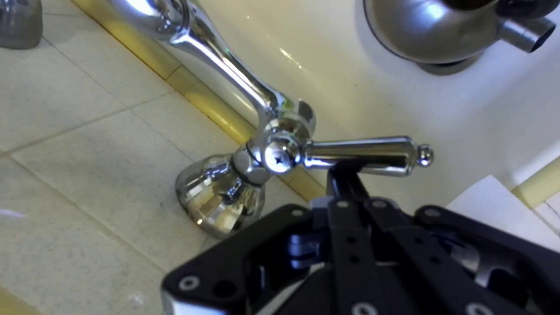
If you tore the picture into two strips with a vertical tear separating the silver tap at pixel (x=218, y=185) from the chrome lever handle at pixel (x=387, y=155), which strip would the chrome lever handle be on, the right or left strip? Answer: right
Seen from the camera, does reaching the chrome lever handle from its right put the hand between the silver tap and the chrome lever handle? Answer: no
Sorting objects by depth in ascending order, with depth measured from the camera, which comes first, the chrome lever handle or the silver tap? Answer: the chrome lever handle
Suppose a laser rangefinder on the camera measures both. Which reflection returns later, the silver tap or the chrome lever handle? Answer: the silver tap
